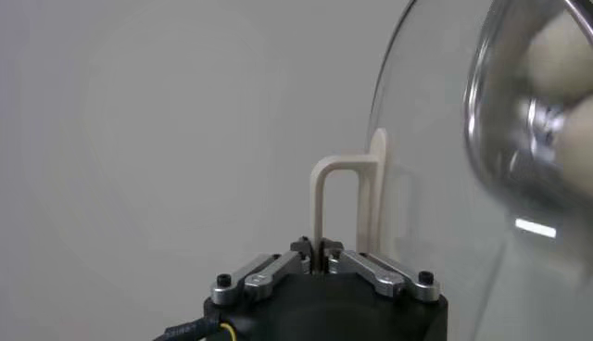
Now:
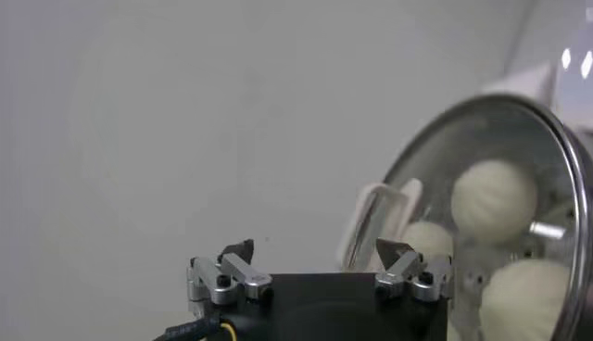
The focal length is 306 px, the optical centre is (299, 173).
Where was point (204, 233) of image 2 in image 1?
[282, 122]
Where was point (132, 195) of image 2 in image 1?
[203, 94]
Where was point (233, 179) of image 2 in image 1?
[303, 58]
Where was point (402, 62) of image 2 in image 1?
out of view
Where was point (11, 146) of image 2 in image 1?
[82, 64]
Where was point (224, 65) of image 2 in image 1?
out of view
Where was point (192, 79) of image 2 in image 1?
out of view
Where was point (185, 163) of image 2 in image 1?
[249, 49]
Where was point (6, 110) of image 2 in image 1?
[68, 27]
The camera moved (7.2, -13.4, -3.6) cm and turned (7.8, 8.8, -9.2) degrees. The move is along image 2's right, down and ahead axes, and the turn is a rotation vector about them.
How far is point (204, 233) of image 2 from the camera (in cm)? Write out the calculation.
Same point in image 1: (282, 122)
Lens distortion: small
Corrected for the turn = (282, 122) rotated by (-7.8, -8.8, 9.2) degrees = (240, 158)
Disparity in y = 158 − 233 = -75 px
Pixels from centre = 158 − 173 = -15 px
Depth = (focal length × move down − pixels from centre × move ahead) ÷ disparity = (306 × (-13.4) − (-15) × (-3.6)) ÷ (-75) = (-4100.4 − 54) ÷ (-75) = -4154.4 ÷ (-75) = 55.4 cm
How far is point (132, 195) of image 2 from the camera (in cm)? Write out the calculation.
Same point in image 1: (203, 94)
Lens distortion: small
Corrected for the turn = (203, 94) rotated by (-7.8, -8.8, 9.2) degrees = (164, 115)
Disparity in y = 115 − 195 = -80 px
Pixels from centre = 115 − 173 = -58 px
Depth = (focal length × move down − pixels from centre × move ahead) ÷ disparity = (306 × (-13.4) − (-58) × (-3.6)) ÷ (-80) = (-4100.4 − 208.8) ÷ (-80) = -4309.2 ÷ (-80) = 53.9 cm
